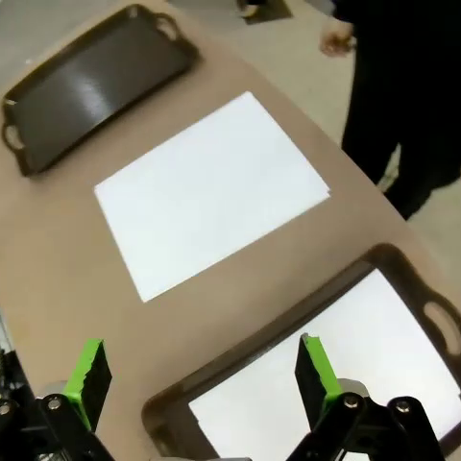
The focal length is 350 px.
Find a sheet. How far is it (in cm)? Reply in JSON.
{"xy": [210, 190], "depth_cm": 49.5}
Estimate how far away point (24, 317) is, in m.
0.509
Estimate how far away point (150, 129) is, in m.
0.554
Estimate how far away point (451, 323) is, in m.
0.355
